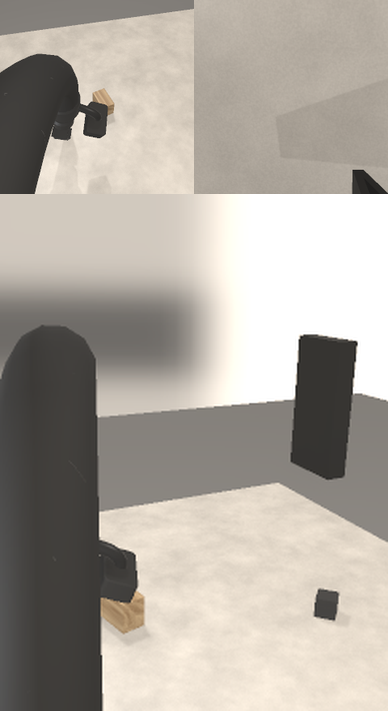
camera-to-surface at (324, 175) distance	0.13m
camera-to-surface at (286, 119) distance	0.13m
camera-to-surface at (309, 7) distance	0.11m
